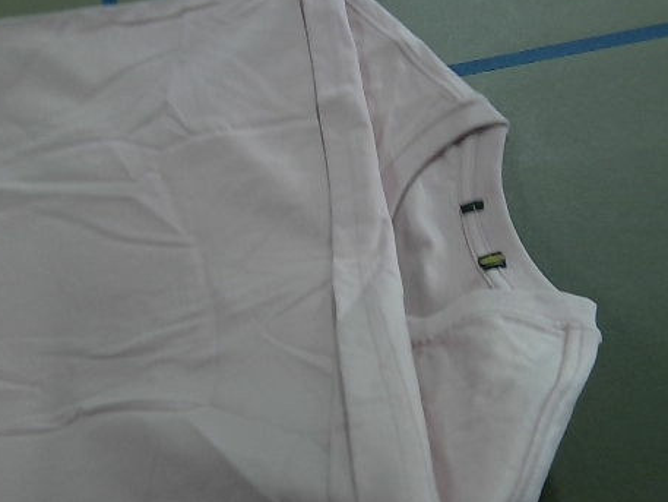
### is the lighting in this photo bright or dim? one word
dim

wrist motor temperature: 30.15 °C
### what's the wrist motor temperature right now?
the wrist motor is at 30.15 °C.

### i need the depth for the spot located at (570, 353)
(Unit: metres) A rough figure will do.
It's 0.30 m away.

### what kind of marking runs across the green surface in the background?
a blue stripe

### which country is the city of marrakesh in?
morocco

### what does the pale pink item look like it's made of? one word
fabric

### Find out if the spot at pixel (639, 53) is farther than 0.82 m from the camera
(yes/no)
no

